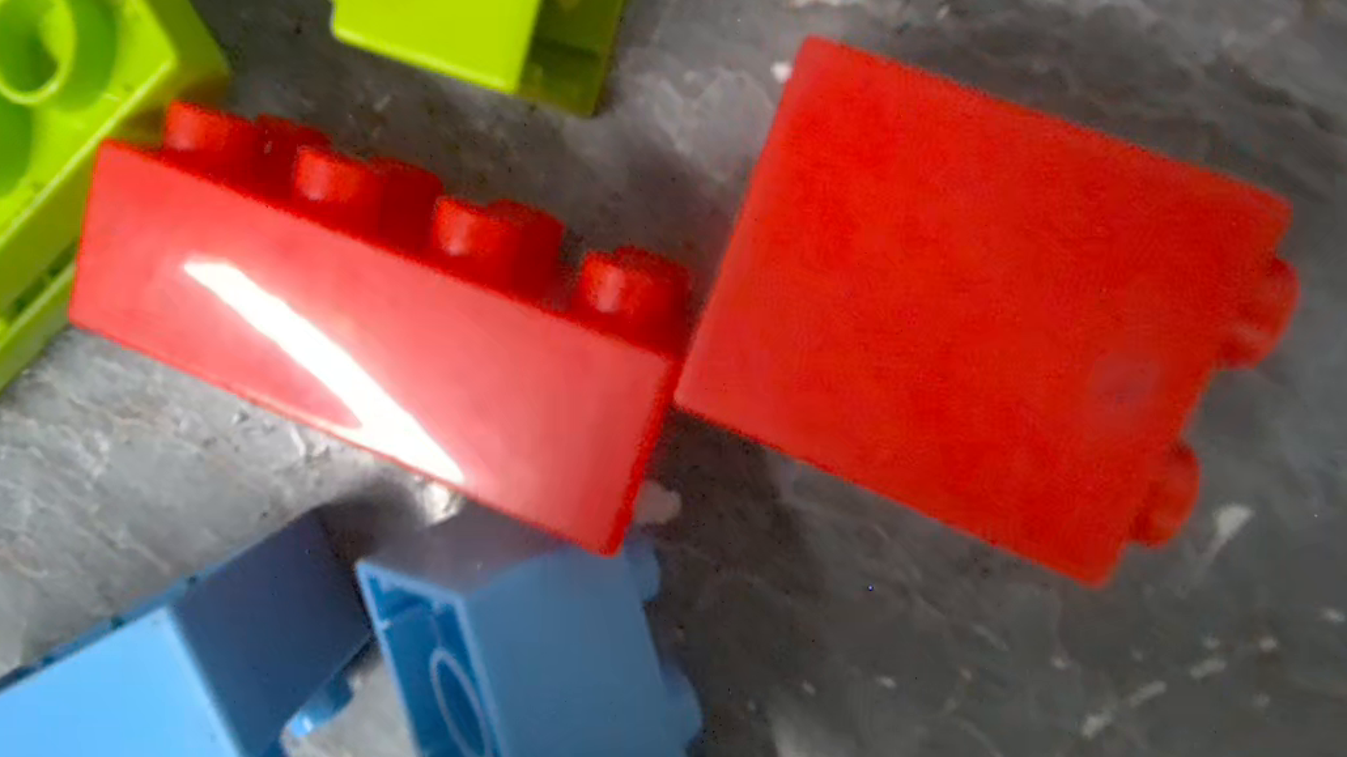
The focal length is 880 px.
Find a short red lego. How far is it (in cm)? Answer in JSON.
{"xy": [994, 288], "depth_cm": 7.0}
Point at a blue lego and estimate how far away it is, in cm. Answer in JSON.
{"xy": [549, 707], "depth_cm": 8.5}
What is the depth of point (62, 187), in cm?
9.7
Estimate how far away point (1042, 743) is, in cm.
10.5
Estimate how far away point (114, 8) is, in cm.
9.9
